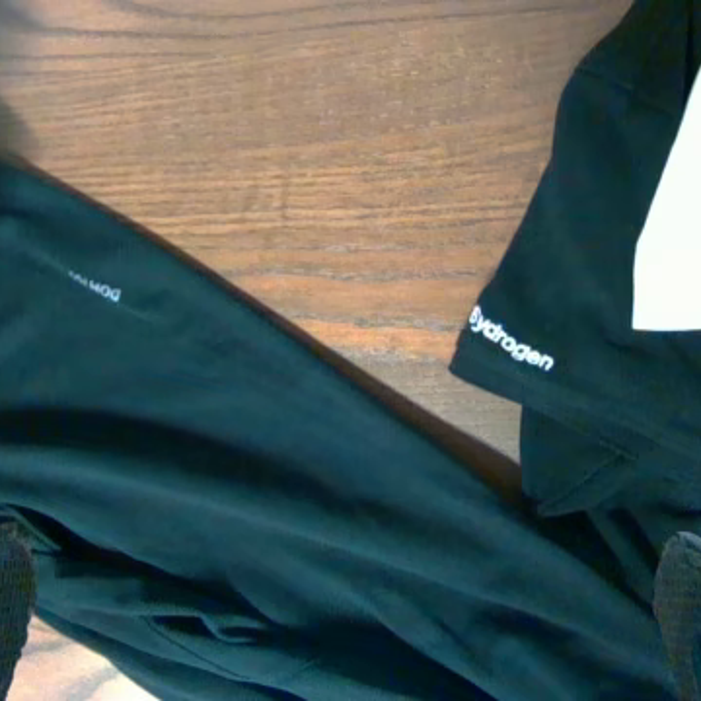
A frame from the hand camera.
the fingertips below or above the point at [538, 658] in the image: Above
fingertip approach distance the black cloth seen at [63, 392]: 286 mm
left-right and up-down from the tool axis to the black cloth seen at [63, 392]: Left 184 mm, down 124 mm
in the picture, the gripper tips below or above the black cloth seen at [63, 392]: Below
